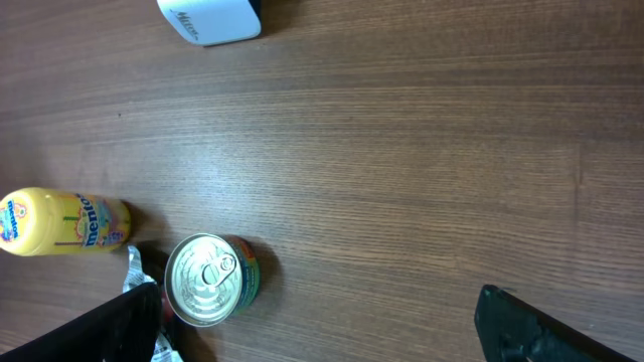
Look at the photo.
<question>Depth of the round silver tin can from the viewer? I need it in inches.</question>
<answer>The depth at the round silver tin can is 10.5 inches.</answer>
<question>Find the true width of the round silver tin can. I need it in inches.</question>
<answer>The round silver tin can is approximately 3.2 inches in width.</answer>
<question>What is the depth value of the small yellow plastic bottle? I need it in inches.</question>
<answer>The small yellow plastic bottle sits 10.3 inches from the camera.</answer>
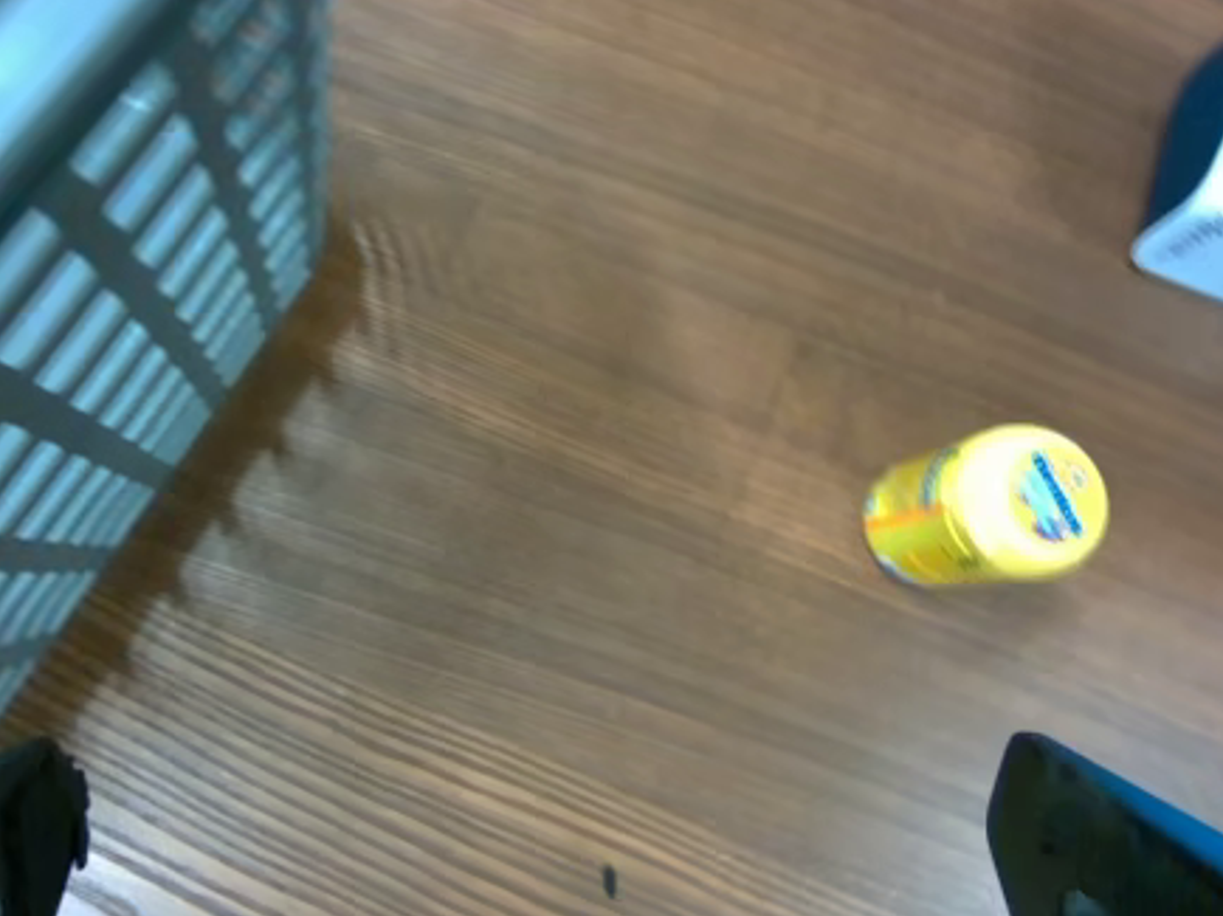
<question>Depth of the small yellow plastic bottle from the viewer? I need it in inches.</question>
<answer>The depth at the small yellow plastic bottle is 13.0 inches.</answer>
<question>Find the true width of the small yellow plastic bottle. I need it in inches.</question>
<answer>The small yellow plastic bottle is approximately 2.2 inches in width.</answer>
